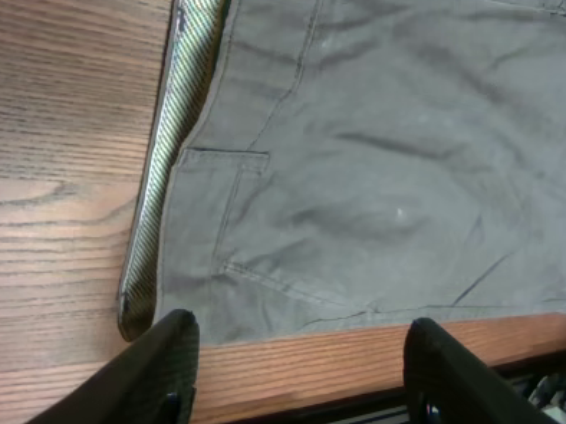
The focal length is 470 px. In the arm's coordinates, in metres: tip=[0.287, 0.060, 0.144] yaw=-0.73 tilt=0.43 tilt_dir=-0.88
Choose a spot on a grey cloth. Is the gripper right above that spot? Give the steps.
Grey cloth: at (477, 86)
Where the gripper would land: (167, 89)
Gap right in the picture: about 0.195 m
Gap up in the picture: about -0.026 m
Picture right, in the arm's axes = (cos(yaw), sin(yaw)) = (cos(-0.73), sin(-0.73)) = (0.745, -0.667)
Picture up, in the arm's axes = (-sin(yaw), cos(yaw)) = (0.667, 0.745)
Move = gap right * picture right + gap up * picture up = 0.195 * (0.745, -0.667) + (-0.026) * (0.667, 0.745) = (0.128, -0.149) m
Goal = tip + move = (0.287, 0.060) + (0.128, -0.149) = (0.415, -0.089) m
Distance to move = sqrt(0.128^2 + (-0.149)^2) = 0.196 m
Lined up (within 0.02 m)? 0.196 >= 0.02, so no
